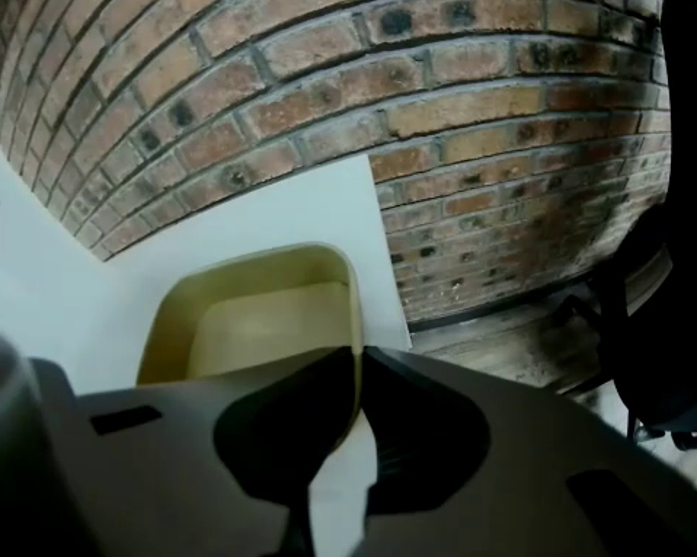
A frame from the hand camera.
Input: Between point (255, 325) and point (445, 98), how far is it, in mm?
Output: 329 mm
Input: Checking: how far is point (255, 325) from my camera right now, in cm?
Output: 16.5 cm
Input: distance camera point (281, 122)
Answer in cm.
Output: 23.6 cm
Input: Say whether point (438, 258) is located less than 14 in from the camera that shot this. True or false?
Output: False
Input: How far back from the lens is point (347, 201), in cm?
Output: 23.2 cm
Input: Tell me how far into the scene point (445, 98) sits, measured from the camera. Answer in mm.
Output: 207 mm
